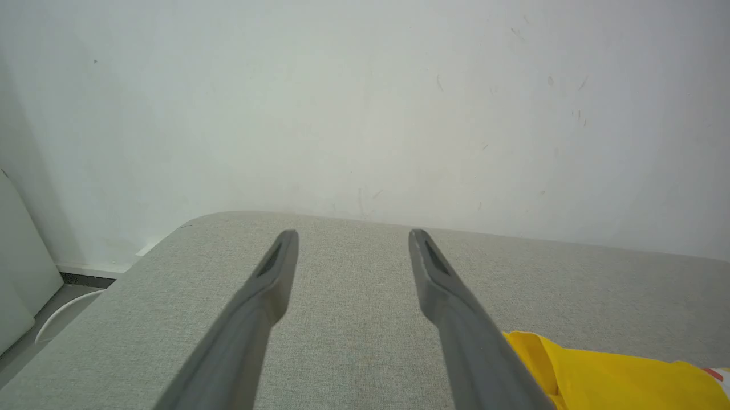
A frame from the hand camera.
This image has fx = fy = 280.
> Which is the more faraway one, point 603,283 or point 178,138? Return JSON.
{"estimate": "point 178,138"}
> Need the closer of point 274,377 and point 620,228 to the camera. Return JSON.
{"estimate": "point 274,377"}
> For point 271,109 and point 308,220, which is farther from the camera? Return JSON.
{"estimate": "point 271,109"}
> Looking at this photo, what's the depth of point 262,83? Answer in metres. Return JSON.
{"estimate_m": 0.524}
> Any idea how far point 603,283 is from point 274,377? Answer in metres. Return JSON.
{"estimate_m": 0.395}
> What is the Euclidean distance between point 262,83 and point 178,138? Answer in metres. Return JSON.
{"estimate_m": 0.228}
